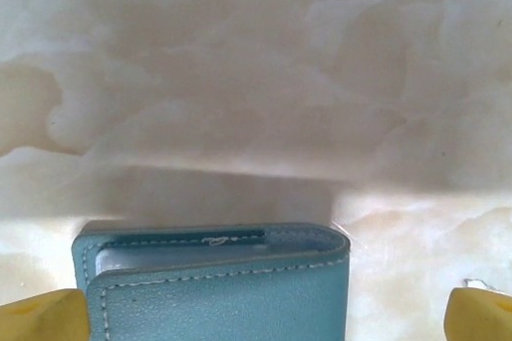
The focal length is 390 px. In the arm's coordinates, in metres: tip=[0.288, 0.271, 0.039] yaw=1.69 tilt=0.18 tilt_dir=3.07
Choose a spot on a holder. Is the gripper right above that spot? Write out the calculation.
Holder: at (217, 316)
Where the gripper would land: (266, 279)
Error right in the image ≈ -0.013 m
Error up in the image ≈ -0.009 m
Image right, in the arm's axes = (cos(yaw), sin(yaw)) = (cos(1.69), sin(1.69)) = (-0.119, 0.993)
Image up, in the arm's axes = (-sin(yaw), cos(yaw)) = (-0.993, -0.119)
Move = error right * image right + error up * image up = -0.013 * (-0.119, 0.993) + (-0.009) * (-0.993, -0.119) = (0.010, -0.012) m
Goal = tip + move = (0.288, 0.271) + (0.010, -0.012) = (0.298, 0.259) m
Distance to move = sqrt(0.010^2 + (-0.012)^2) = 0.016 m
Lined up (within 0.02 m)? 0.016 < 0.02, so yes
